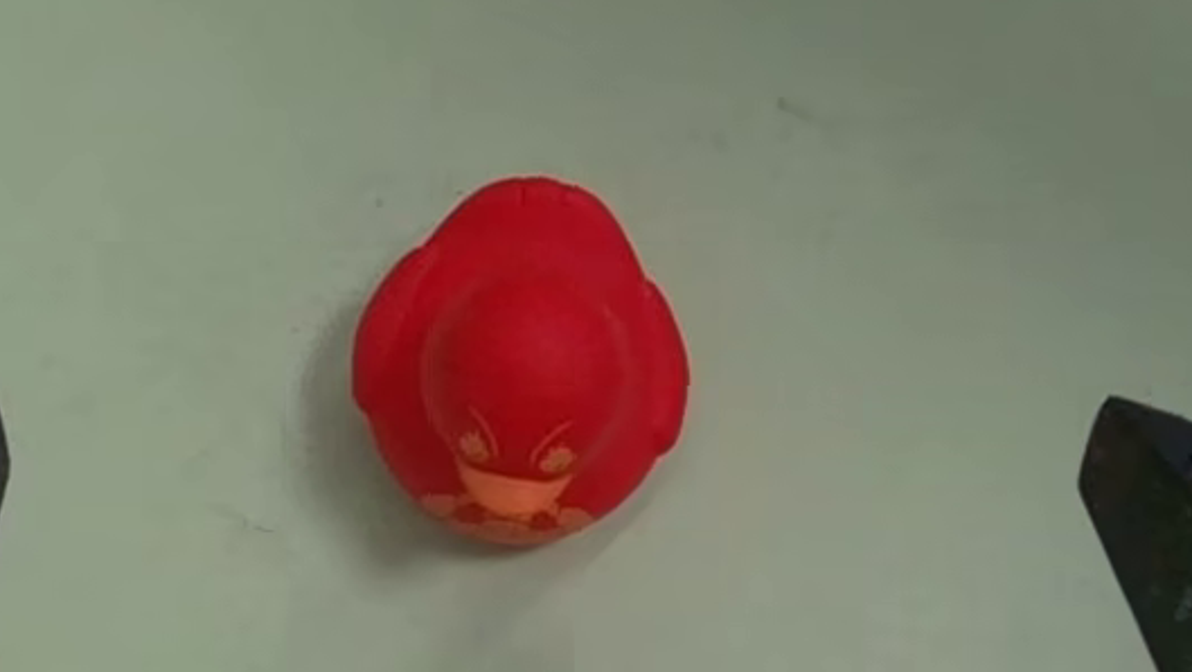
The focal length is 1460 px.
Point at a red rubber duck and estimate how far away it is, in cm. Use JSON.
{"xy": [521, 359], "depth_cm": 17.4}
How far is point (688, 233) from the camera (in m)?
0.228
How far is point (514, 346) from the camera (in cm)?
17.5
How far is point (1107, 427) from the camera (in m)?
0.118
